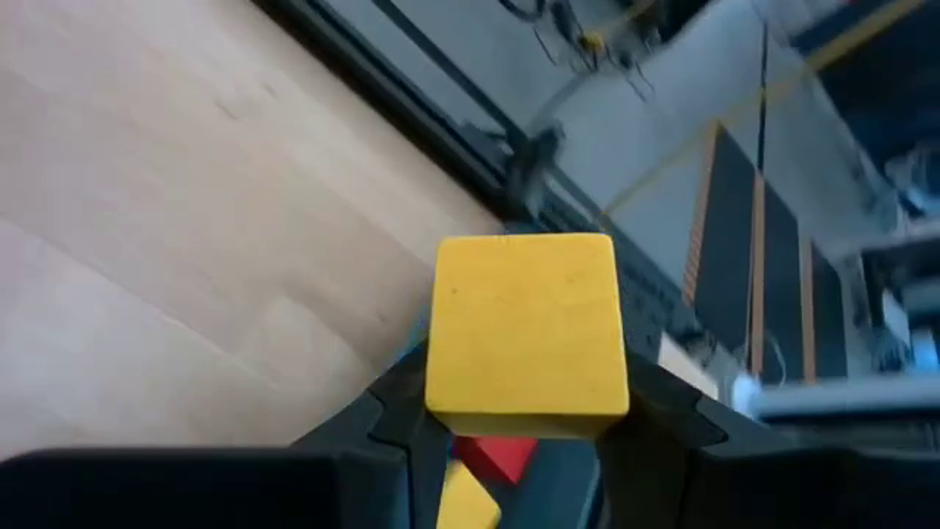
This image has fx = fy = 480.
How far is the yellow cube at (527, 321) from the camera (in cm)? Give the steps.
Actual size ~ 3.7 cm
Edges: (527, 234), (527, 437)
Size in the image = 437 - 234 = 203 px
Distance from the camera = focal length * actual size / size in the image = 480 * 3.7 / 203 = 8.7 cm
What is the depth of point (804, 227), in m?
3.23
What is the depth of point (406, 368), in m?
0.08
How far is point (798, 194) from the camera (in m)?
3.36
